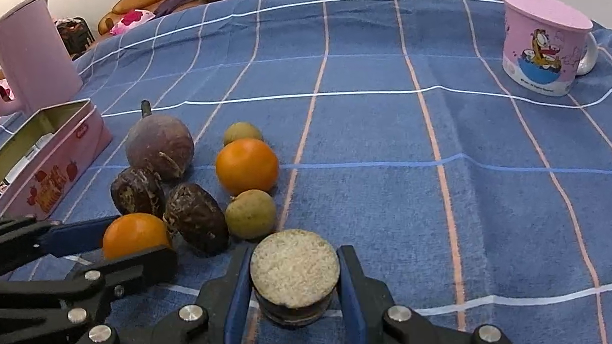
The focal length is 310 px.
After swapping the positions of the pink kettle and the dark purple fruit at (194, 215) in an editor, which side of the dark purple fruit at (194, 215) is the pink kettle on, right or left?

Right

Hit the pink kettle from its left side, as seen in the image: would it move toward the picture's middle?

Yes

